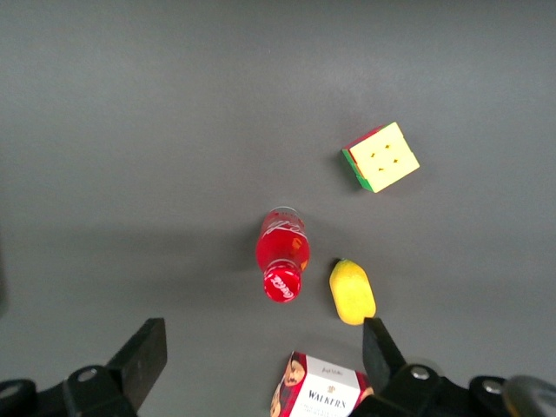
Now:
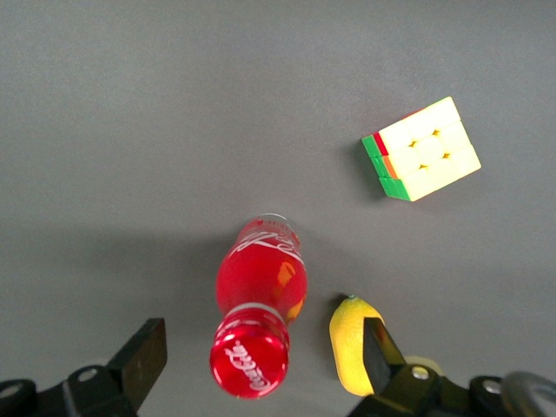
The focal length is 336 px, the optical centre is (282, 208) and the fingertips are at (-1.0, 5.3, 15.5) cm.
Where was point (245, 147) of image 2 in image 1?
[258, 160]
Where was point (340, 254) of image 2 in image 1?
[333, 230]
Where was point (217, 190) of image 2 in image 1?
[242, 193]
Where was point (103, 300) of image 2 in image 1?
[171, 278]
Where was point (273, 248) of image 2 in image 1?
[287, 231]
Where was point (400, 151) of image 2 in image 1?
[365, 160]
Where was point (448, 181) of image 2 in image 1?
[398, 177]
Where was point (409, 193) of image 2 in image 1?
[373, 187]
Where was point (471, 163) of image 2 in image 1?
[412, 164]
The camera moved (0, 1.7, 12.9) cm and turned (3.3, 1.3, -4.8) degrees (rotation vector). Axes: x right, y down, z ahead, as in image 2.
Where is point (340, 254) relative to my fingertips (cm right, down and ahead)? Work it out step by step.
Same point in image 1: (333, 230)
Lens distortion: small
With the camera's turn undone = (333, 230) rotated by (-3.3, -1.3, 4.8) degrees = (323, 253)
Shift in x = 323 - 340 = -17 px
Pixels from centre = 323 - 282 = 41 px
Depth = (focal length · move right - pixels from centre · move ahead) / shift = (336 · 0 - 41 · 12.9) / (-17) = (0 - 528.9) / (-17) = -528.9 / (-17) = 31.1 cm
Right of the camera = (x - centre x) · depth / focal length = (340 - 282) · 31.1 / 336 = 5.4 cm
Down from the camera = (y - centre y) · depth / focal length = (254 - 208) · 31.1 / 336 = 4.3 cm
From the fingertips = (right, down, depth) - fingertips = (5.4, 4.3, 31.1) - (-1.0, 5.3, 15.5) = (6.4, -1.0, 15.6) cm
Would the fingertips close on that exact spot? no
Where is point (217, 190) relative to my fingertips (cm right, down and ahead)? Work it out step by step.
Same point in image 1: (242, 193)
Lens distortion: small
With the camera's turn undone = (242, 193) rotated by (-3.3, -1.3, 4.8) degrees = (235, 209)
Shift in y = 209 - 190 = 19 px
Pixels from centre = 209 - 208 = 1 px
Depth = (focal length · move down - pixels from centre · move ahead) / shift = (336 · 1.7 - 1 · 12.9) / 19 = (571.2 - 12.9) / 19 = 558.3 / 19 = 29.4 cm
Right of the camera = (x - centre x) · depth / focal length = (217 - 282) · 29.4 / 336 = -5.7 cm
Down from the camera = (y - centre y) · depth / focal length = (190 - 208) · 29.4 / 336 = -1.6 cm
From the fingertips = (right, down, depth) - fingertips = (-5.7, -1.6, 29.4) - (-1.0, 5.3, 15.5) = (-4.7, -6.9, 13.9) cm
Would the fingertips close on that exact spot? no
